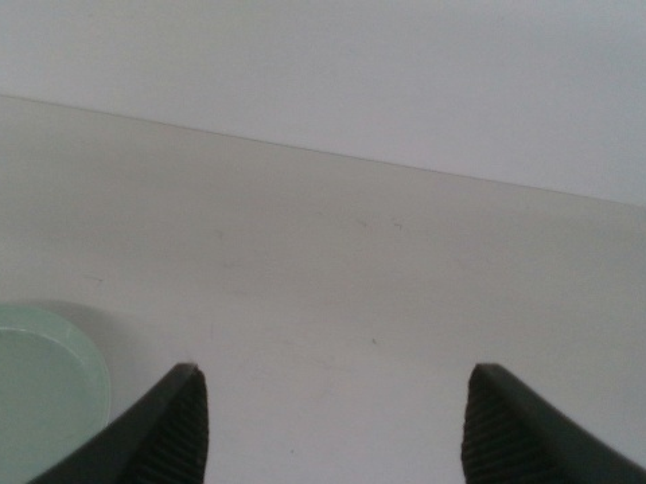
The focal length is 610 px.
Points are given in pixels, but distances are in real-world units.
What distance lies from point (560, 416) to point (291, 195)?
50.2 centimetres

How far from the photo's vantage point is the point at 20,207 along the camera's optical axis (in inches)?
22.12

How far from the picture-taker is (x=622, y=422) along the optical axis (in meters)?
0.43

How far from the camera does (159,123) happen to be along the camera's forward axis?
2.176 ft

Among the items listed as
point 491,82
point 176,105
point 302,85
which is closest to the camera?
point 491,82

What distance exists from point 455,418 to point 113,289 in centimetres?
28.7

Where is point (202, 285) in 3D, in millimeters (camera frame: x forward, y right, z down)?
(505, -101, 37)

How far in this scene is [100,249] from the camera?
1.738ft

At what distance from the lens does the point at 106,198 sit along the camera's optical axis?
57.5 cm

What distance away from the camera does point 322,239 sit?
1.798 ft

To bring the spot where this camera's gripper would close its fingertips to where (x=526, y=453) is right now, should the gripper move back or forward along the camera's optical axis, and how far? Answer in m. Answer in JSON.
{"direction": "back", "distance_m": 0.027}

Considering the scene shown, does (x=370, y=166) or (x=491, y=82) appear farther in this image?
(x=370, y=166)

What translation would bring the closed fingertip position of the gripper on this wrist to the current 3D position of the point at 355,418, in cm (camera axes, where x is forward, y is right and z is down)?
(30.6, 2.0, 9.1)

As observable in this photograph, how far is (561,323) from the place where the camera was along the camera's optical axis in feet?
1.62

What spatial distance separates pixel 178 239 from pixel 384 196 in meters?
0.20

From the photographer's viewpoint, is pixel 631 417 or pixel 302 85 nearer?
pixel 631 417

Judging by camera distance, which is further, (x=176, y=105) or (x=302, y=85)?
(x=176, y=105)

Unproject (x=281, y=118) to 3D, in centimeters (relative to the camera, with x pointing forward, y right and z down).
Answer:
(62.3, -4.2, -12.6)

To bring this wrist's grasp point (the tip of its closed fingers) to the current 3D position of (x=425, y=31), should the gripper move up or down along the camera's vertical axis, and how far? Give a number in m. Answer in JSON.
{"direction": "up", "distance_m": 0.211}

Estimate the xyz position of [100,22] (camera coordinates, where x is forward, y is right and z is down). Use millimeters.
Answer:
(592, -218, -216)

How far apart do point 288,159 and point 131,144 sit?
168 mm

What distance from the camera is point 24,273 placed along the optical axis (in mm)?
507

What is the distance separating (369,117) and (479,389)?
50.8cm

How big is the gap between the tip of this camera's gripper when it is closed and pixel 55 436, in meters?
0.35

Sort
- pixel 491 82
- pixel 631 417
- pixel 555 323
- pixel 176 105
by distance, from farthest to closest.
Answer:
pixel 176 105 → pixel 491 82 → pixel 555 323 → pixel 631 417

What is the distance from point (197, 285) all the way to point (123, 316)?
0.06m

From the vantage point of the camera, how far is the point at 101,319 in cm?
47.7
